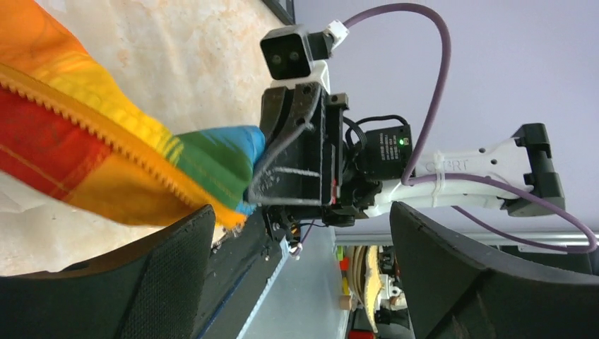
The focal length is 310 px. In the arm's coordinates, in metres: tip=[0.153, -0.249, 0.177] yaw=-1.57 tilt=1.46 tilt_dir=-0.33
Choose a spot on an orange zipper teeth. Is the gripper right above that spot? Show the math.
Orange zipper teeth: at (30, 88)
Where the gripper would land: (67, 226)
Offset right in the image ≈ -0.078 m
Offset up in the image ≈ 0.039 m
Image right, in the arm's axes = (cos(yaw), sin(yaw)) = (cos(-1.57), sin(-1.57)) = (0.001, -1.000)
Image up, in the arm's axes = (-sin(yaw), cos(yaw)) = (1.000, 0.001)
Move = offset right × image right + offset up × image up = -0.078 × (0.001, -1.000) + 0.039 × (1.000, 0.001) = (0.039, 0.078) m
New position = tip + move = (0.153, -0.249) + (0.039, 0.078) = (0.192, -0.171) m
Length of the move = √(0.039² + 0.078²) = 0.087 m
Lined up (within 0.02 m)? 0.087 ≥ 0.02, so no
